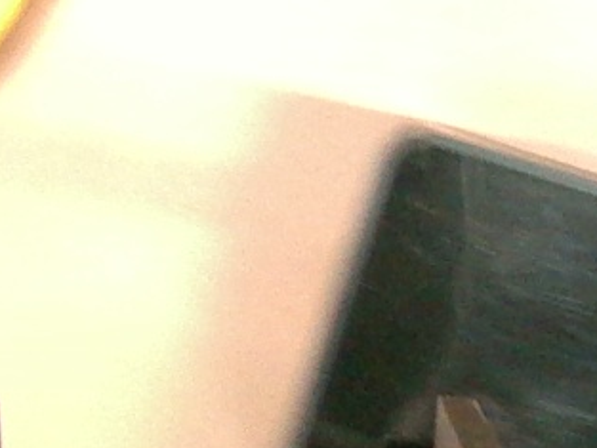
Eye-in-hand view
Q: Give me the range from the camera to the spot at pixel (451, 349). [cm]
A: Looks like 35.4 cm.
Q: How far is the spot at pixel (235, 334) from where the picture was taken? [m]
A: Roughly 0.368 m.
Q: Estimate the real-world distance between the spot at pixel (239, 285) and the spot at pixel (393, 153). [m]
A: Roughly 0.098 m.
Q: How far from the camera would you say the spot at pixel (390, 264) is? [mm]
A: Approximately 346 mm.
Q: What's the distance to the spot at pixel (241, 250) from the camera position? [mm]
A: Close to 356 mm.
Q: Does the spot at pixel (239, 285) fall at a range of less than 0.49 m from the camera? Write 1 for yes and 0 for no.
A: 1
